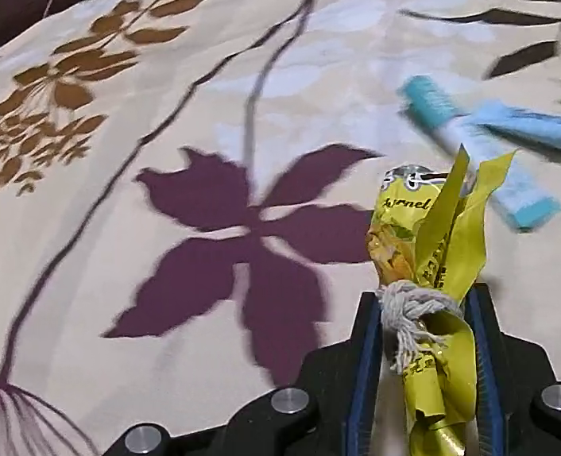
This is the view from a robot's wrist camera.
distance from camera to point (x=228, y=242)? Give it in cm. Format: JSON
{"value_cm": 19.1}

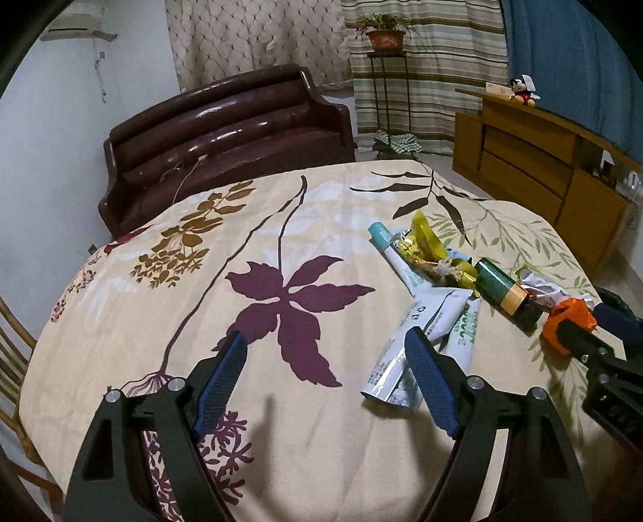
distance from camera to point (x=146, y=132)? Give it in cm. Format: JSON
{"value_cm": 137.2}

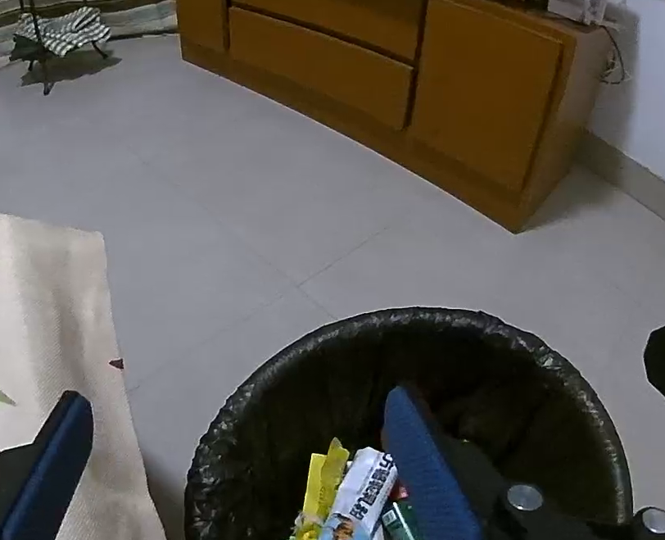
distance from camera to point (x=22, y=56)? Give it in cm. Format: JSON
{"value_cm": 152.2}

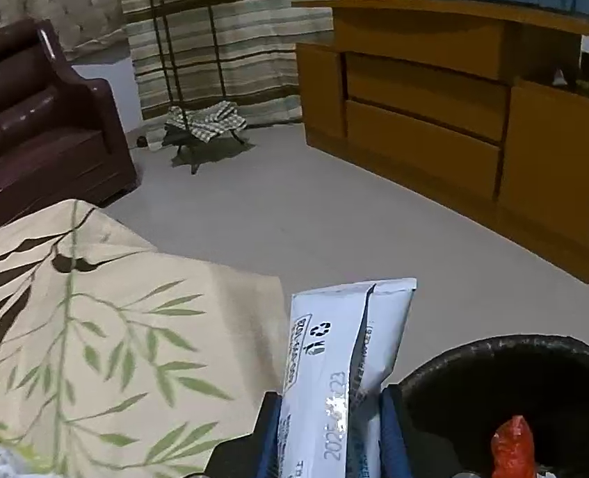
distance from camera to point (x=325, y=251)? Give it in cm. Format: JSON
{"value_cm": 127.2}

